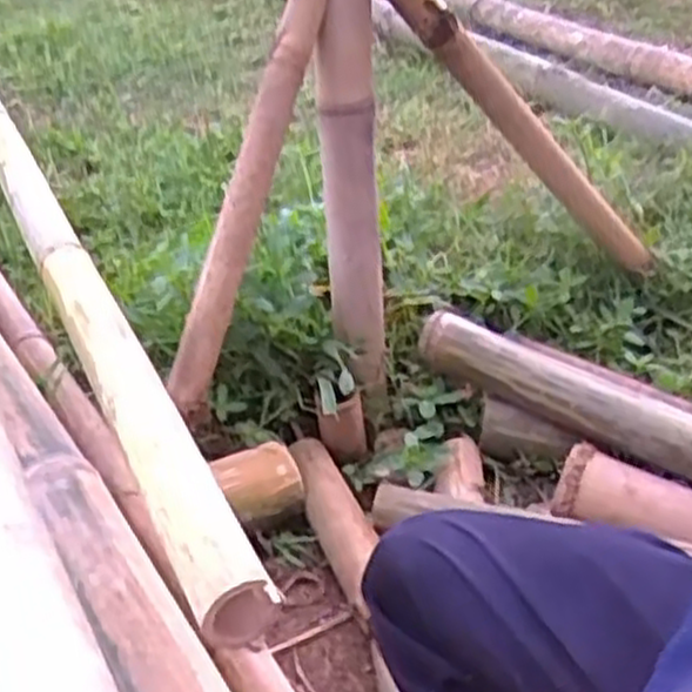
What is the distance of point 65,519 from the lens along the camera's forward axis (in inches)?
28.91

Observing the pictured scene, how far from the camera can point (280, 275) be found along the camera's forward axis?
3.167 ft

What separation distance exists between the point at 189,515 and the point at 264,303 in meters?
0.384

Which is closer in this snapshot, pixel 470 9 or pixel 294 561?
pixel 294 561

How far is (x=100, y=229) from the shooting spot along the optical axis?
1175mm

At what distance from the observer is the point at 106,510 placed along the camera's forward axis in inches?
29.62

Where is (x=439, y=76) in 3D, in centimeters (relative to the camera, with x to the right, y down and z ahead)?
(17.2, -49.3, 164.4)

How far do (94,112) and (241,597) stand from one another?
1.229 meters

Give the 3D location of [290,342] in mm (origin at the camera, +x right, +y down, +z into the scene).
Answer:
(-61, -4, 1012)

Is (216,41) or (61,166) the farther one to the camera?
(216,41)

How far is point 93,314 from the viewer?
751 millimetres

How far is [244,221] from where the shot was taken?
2.734ft

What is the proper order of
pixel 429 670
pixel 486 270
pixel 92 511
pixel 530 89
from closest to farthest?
pixel 429 670, pixel 92 511, pixel 486 270, pixel 530 89

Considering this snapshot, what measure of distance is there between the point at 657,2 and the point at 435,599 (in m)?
1.778

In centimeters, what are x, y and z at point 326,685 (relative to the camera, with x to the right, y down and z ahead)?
(-1.7, 28.4, 78.4)

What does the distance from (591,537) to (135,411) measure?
320 mm

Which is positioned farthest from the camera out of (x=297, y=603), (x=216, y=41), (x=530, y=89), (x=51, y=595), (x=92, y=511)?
(x=216, y=41)

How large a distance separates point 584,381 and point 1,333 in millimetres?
615

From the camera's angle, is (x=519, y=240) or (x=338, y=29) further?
(x=519, y=240)

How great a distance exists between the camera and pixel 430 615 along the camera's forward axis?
59.3cm

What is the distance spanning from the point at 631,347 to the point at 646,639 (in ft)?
1.885

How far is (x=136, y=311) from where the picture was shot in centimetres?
96.2

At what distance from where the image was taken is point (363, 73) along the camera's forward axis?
32.94 inches
